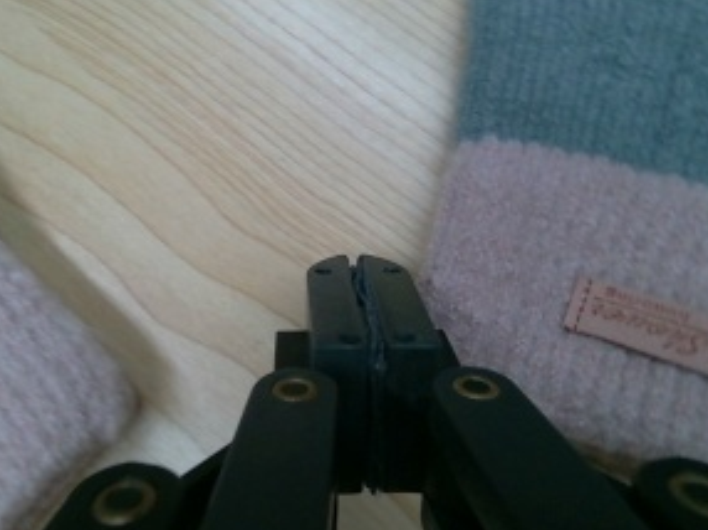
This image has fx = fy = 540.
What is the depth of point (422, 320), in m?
0.079
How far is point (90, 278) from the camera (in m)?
0.124
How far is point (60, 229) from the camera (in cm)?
12.7
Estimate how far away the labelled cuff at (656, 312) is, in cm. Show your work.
Actual size ≈ 4.8 cm
Edges: (604, 451), (704, 187)
Size in the image = √((704 − 604)² + (451 − 187)²) = 282 px
Depth = focal length × actual size / size in the image = 540 × 4.8 / 282 = 9.2 cm
